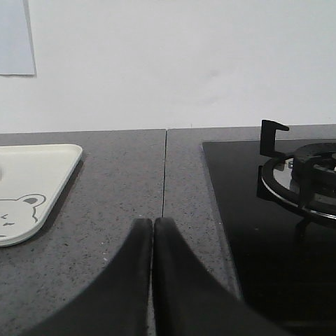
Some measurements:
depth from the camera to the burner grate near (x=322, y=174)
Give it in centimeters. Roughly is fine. Roughly 38 centimeters.
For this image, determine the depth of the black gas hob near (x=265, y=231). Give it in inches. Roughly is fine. Roughly 13 inches from the viewpoint.
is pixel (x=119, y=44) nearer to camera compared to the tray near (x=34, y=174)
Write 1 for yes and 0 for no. 0
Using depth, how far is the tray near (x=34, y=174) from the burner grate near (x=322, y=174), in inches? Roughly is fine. Around 14 inches.
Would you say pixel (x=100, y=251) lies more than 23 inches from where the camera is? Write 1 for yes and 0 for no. 0
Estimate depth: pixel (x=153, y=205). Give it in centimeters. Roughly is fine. It's roughly 40 centimeters from the lens.
